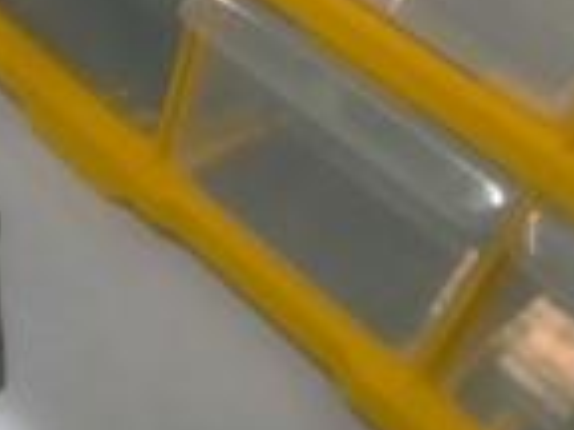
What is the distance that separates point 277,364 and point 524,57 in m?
0.133

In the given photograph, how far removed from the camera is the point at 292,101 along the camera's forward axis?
248mm

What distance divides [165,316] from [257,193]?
0.053 meters

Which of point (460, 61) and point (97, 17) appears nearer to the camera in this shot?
point (460, 61)

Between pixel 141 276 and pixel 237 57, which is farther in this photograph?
pixel 141 276

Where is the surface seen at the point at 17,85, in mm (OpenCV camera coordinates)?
(-107, -52, 338)

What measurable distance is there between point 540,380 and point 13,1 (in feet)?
0.808

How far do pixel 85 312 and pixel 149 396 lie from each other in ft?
0.122

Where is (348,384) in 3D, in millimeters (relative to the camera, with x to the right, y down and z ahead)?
(19, 54, 282)

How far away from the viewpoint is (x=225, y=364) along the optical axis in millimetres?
288

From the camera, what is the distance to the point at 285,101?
0.885ft

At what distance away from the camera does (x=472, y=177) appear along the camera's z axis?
0.751ft

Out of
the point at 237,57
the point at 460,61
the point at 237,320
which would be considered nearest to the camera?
the point at 460,61

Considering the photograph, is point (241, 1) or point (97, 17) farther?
point (97, 17)

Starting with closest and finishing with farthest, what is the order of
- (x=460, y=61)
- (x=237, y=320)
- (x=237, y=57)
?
(x=460, y=61) → (x=237, y=57) → (x=237, y=320)

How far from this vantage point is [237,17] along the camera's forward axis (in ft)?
0.849

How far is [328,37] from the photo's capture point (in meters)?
0.243

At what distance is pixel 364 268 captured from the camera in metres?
0.274

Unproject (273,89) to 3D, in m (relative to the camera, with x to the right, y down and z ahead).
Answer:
(-0.005, -0.039, 0.271)

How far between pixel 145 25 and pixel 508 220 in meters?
0.146

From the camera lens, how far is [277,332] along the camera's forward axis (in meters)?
0.305

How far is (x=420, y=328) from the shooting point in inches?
10.55

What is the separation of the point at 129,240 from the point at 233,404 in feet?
0.247
